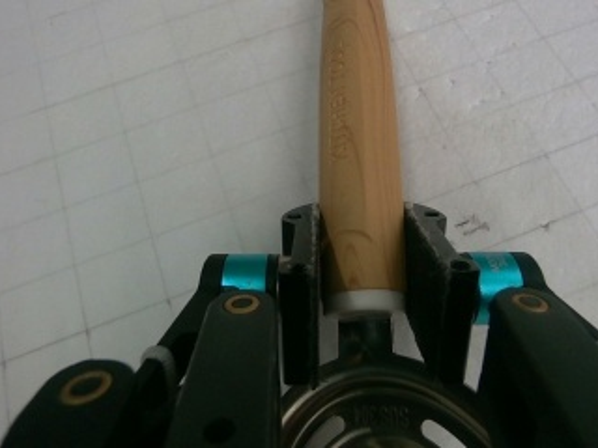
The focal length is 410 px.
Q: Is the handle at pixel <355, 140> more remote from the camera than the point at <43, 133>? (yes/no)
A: no
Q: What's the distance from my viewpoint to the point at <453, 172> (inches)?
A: approx. 4.7 in
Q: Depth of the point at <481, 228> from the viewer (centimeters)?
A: approx. 11.4 cm
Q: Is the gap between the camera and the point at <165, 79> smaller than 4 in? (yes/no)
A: no
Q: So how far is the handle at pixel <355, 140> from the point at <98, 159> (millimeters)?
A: approx. 88 mm
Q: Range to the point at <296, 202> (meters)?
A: approx. 0.122 m
